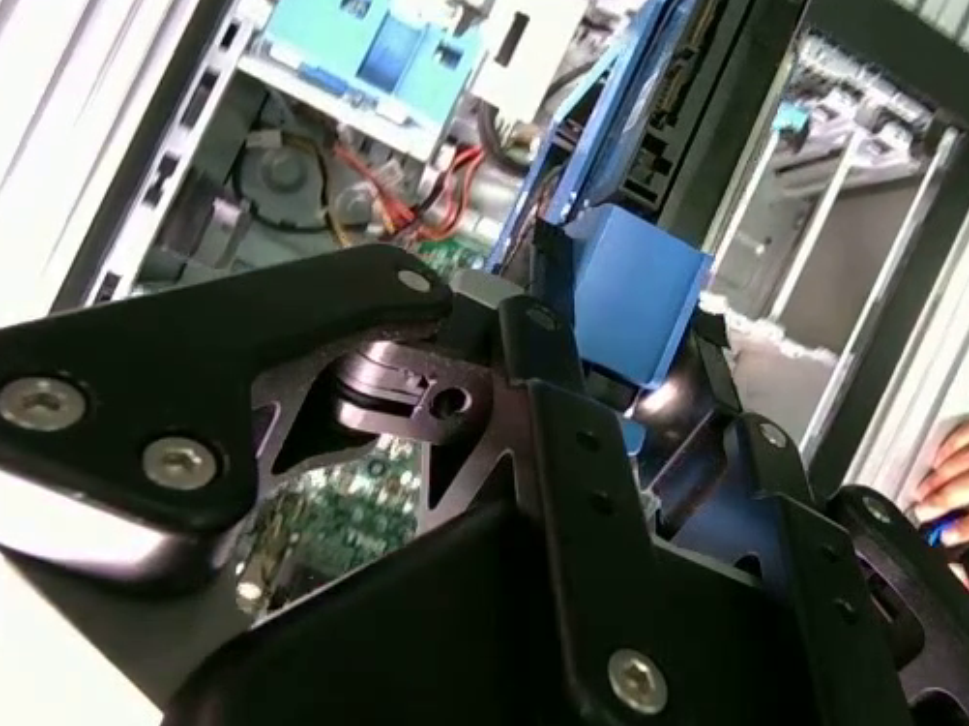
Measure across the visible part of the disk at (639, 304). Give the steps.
Real span ≈ 2.2 cm
Opposite edges: (574, 270), (685, 329)
Span in pixels = √((685 - 574)² + (329 - 270)²) = 126 px
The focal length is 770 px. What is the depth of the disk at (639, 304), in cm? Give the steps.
Depth = focal length · real span / span in pixels = 770 · 2.2 / 126 = 13.4 cm
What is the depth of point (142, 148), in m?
0.307
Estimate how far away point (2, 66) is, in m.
0.440
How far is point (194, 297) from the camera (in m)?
0.085
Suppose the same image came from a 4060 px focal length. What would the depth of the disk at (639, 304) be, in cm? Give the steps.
Depth = focal length · real span / span in pixels = 4060 · 2.2 / 126 = 70.9 cm
